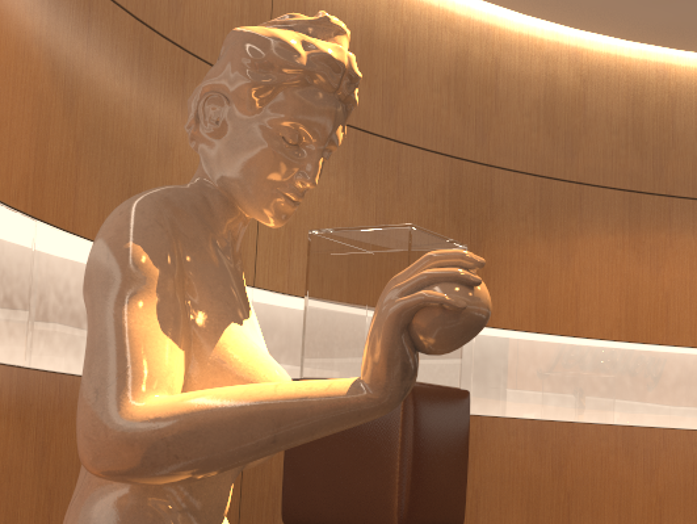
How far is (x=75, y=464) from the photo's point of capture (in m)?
3.41

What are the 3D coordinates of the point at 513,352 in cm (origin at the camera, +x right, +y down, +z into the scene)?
(77, 42, 536)

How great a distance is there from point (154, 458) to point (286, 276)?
335 centimetres

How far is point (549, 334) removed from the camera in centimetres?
546

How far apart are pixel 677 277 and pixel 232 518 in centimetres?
270

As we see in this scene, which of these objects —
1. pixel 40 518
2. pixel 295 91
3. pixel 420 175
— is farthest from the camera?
pixel 420 175

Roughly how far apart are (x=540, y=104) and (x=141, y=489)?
15.0ft

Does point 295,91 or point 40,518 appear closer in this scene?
point 295,91

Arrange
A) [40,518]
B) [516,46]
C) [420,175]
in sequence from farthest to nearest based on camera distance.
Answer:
[516,46] > [420,175] > [40,518]

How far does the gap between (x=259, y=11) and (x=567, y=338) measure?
217 centimetres

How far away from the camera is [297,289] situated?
4.56 m

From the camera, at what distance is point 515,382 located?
534 cm

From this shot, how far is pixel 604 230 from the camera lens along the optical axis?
18.5ft

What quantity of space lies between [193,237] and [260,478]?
10.1 ft

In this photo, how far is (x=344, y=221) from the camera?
4802 millimetres

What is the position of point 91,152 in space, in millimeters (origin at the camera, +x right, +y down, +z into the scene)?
(-762, -321, 3498)

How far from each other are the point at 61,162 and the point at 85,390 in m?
2.20

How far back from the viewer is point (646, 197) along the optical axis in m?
5.74

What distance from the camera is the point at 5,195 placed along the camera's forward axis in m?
3.01

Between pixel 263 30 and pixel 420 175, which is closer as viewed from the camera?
pixel 263 30

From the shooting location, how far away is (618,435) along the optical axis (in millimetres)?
5530

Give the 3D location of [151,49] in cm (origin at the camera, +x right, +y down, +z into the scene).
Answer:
(-64, -69, 385)

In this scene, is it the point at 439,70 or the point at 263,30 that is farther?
the point at 439,70
